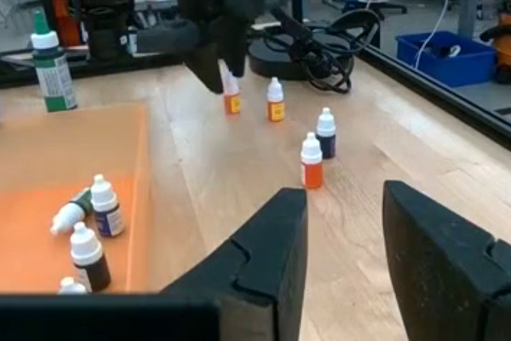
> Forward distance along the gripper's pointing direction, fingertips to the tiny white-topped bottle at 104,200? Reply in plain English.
Measured along the approach axis, the fingertips are short of the tiny white-topped bottle at 104,200 by 20.0 cm.
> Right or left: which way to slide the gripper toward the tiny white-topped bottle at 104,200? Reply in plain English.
To reach the tiny white-topped bottle at 104,200, the hand has to go left.
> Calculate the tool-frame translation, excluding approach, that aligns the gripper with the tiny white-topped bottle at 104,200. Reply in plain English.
The sideways and vertical offset from the gripper's axis to the tiny white-topped bottle at 104,200 is 15.5 cm to the left and 11.9 cm down.
